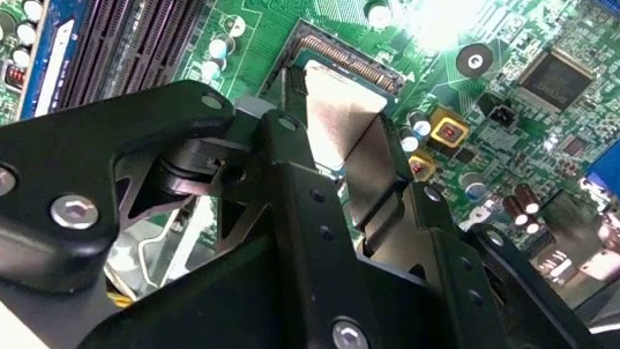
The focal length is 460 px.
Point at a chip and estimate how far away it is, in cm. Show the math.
Location: (555, 80)
Edges: (538, 104), (570, 60)
Size in the image = √((570 - 538)² + (104 - 60)²) = 54 px
Real size ≈ 1.8 cm
Depth = focal length · real size / size in the image = 460 · 1.8 / 54 = 15.3 cm
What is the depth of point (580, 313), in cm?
14.5
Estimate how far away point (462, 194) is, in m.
0.186
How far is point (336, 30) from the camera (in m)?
0.151
